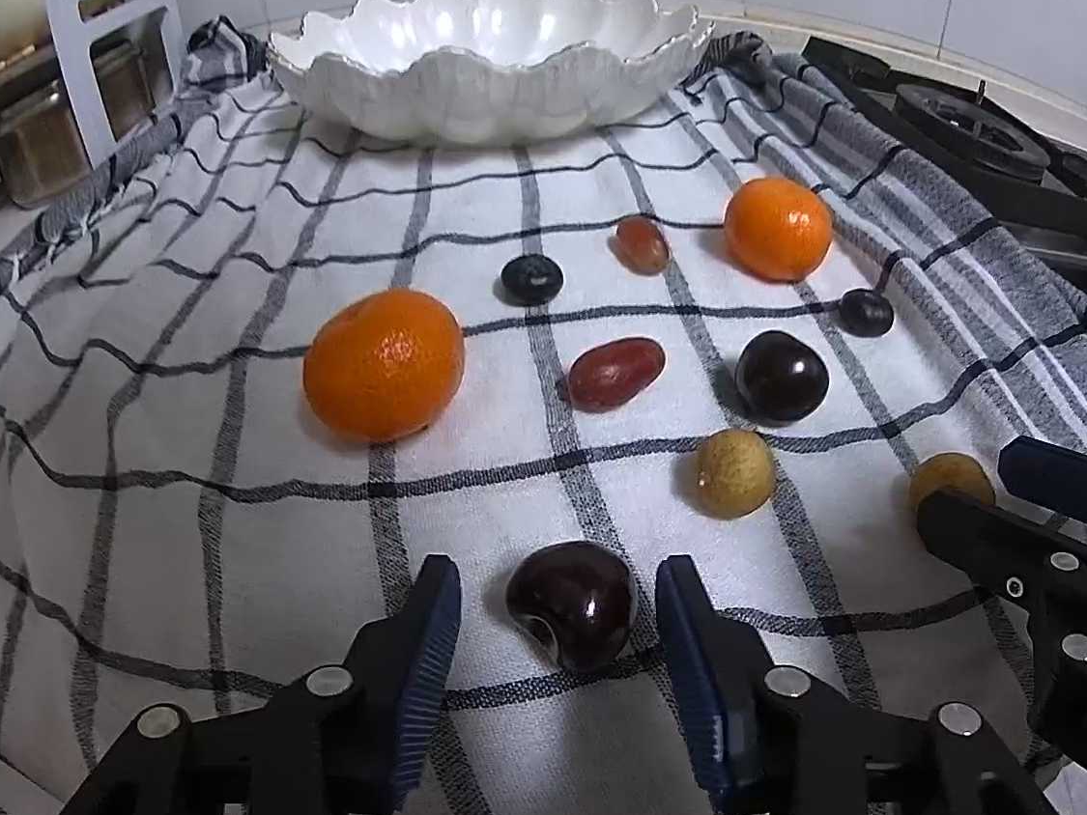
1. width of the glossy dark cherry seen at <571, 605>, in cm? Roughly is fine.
3 centimeters
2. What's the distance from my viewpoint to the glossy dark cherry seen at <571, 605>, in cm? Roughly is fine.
12 centimeters
